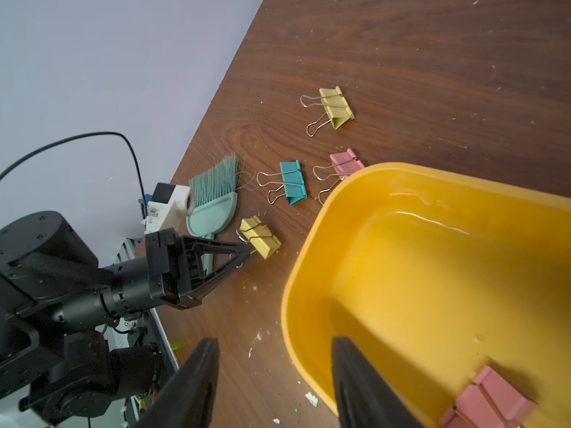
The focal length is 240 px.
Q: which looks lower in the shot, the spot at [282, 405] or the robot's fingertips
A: the spot at [282, 405]
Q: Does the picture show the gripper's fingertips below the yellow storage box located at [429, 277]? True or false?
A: true
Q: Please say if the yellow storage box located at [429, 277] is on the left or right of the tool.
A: right
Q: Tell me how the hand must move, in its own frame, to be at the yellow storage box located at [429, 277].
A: 13.8 cm to the right / 4.5 cm down / 9.7 cm forward
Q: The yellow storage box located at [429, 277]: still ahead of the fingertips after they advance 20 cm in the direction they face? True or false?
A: false
